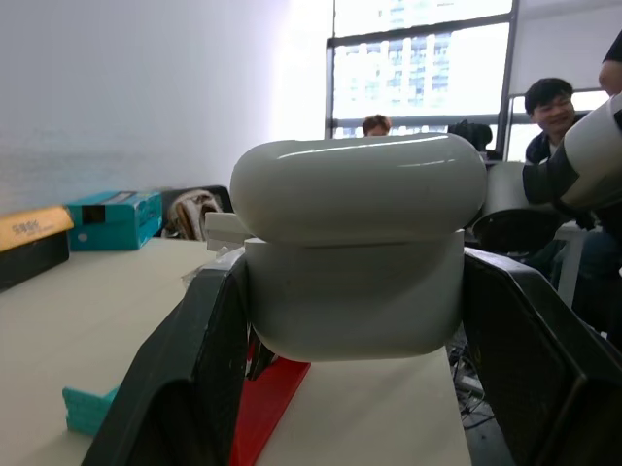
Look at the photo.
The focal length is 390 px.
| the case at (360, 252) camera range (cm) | 8.5 |
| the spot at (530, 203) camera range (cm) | 32.4 |
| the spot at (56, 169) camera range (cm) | 88.6 |
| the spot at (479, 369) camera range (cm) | 8.1 |
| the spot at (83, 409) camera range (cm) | 27.4 |
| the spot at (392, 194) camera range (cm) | 7.3 |
